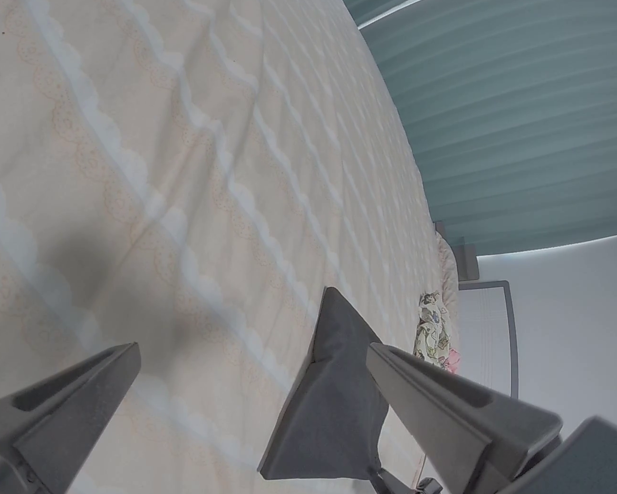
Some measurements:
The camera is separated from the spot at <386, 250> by 0.51 metres.
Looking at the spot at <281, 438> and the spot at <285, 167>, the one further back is the spot at <285, 167>.
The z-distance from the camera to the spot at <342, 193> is 0.36 metres.
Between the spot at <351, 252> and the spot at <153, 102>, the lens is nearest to the spot at <153, 102>.
